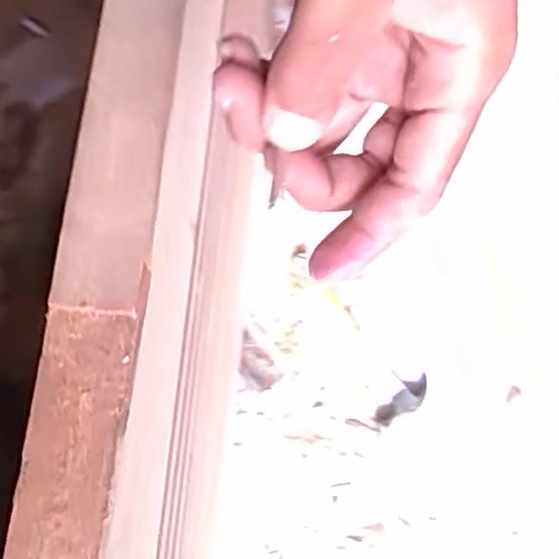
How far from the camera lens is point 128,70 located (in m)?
0.25

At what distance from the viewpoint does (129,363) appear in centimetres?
21.8

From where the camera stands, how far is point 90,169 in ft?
0.77

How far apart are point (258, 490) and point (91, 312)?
0.61 meters

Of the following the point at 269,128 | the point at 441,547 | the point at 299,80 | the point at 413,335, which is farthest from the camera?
the point at 413,335

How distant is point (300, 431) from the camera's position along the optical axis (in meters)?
0.80

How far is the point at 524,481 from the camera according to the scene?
774 millimetres

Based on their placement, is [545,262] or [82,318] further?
[545,262]

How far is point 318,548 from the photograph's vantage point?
75.5 cm

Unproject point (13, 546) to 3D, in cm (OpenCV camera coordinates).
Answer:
(-8.4, 8.4, 19.9)

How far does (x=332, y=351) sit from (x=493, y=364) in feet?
0.71

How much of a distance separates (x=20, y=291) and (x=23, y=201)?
0.12 m

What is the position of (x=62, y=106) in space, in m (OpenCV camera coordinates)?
(-0.315, -0.251, 0.926)

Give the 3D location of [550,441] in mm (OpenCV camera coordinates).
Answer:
(350, 209, 795)

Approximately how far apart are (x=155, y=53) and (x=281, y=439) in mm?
620

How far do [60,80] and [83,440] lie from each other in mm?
849

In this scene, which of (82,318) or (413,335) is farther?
(413,335)

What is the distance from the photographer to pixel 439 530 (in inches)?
30.35

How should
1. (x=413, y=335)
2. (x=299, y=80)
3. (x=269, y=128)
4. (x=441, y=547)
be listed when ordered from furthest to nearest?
(x=413, y=335), (x=441, y=547), (x=269, y=128), (x=299, y=80)

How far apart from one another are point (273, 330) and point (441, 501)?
1.005ft

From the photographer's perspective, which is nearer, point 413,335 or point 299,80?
point 299,80

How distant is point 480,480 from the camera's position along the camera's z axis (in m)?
0.78

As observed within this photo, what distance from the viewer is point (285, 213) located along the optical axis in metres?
0.88
